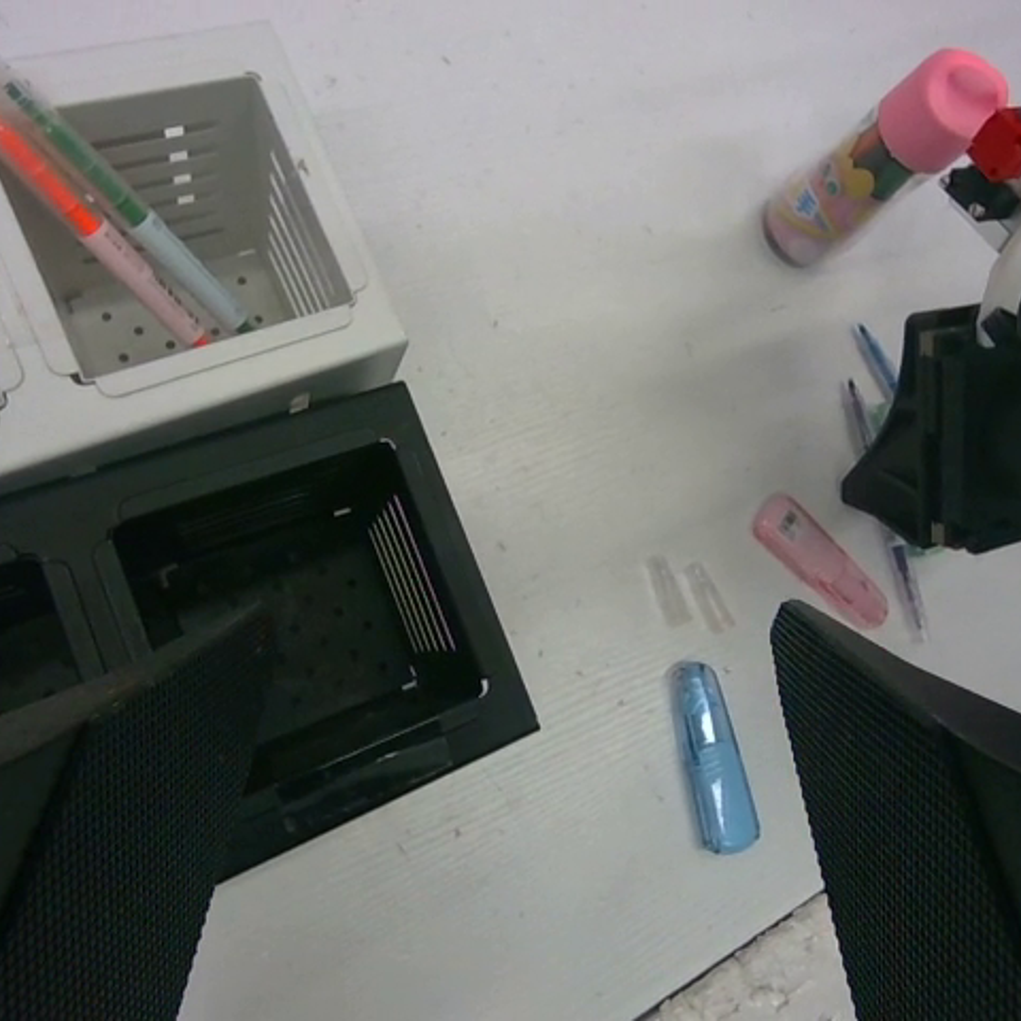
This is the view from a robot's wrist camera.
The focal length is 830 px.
Q1. Width of the bottle @ (922, 126) please.
A1. 3.6 cm

Q2. Measure the straight-line distance from the bottle @ (922, 126) to the thin blue pen @ (871, 356).
A2. 13.7 cm

Q3. How long is the bottle @ (922, 126) in actual size?
A3. 12.7 cm

Q4. Which is the far one, the green pen @ (9, 90) or the bottle @ (922, 126)?
A4. the bottle

